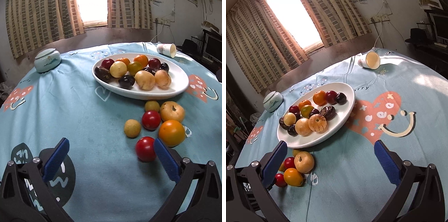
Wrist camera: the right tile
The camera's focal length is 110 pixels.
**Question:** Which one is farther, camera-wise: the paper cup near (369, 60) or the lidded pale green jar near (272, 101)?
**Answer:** The lidded pale green jar.

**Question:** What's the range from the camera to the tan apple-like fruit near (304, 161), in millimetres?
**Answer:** 174 mm.

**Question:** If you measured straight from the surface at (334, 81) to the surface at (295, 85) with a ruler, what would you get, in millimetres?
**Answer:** 389 mm.

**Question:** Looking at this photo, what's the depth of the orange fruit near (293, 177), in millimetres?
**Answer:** 154 mm.

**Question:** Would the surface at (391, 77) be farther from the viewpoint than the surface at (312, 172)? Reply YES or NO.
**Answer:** YES.

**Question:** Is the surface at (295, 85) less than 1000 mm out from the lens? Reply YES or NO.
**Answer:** YES.

